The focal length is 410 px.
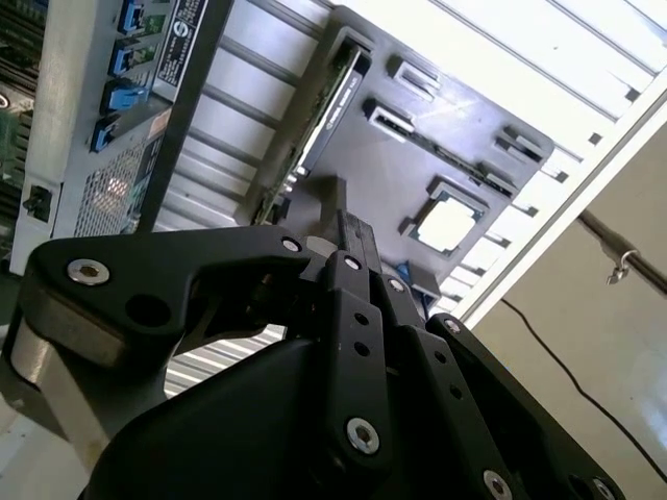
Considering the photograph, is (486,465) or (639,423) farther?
(639,423)

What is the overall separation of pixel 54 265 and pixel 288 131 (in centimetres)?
29.7

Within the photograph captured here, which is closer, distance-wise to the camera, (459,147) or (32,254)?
(32,254)

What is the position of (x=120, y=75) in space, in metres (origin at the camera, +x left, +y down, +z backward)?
(0.103, -0.084, -0.198)

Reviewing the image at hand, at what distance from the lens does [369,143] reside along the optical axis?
1.149 feet

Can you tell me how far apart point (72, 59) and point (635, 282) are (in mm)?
1844

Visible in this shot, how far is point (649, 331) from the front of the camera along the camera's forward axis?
5.416ft

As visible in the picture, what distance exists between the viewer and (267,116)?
0.35m

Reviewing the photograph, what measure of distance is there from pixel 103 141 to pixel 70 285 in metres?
0.17

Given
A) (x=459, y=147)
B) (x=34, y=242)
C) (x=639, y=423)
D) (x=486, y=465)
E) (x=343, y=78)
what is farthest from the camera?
(x=639, y=423)

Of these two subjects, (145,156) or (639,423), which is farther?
(639,423)

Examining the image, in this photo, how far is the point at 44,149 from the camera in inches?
7.32

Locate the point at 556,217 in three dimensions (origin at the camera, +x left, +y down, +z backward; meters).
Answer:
(-0.215, -0.031, -0.394)

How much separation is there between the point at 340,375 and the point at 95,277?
45 mm

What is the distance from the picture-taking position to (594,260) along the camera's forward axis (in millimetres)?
1464

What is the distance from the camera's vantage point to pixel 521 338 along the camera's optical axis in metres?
1.65

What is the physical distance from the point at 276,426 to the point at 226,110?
0.32m

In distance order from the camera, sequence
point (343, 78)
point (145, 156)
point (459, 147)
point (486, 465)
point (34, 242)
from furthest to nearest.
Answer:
point (459, 147) → point (145, 156) → point (343, 78) → point (34, 242) → point (486, 465)

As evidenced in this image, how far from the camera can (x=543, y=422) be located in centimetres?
9.1

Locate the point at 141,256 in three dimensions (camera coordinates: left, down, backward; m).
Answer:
(0.037, 0.001, -0.079)

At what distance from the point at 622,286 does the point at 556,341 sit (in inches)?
12.70

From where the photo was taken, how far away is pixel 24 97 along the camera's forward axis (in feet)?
1.03

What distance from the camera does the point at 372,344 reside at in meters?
0.09
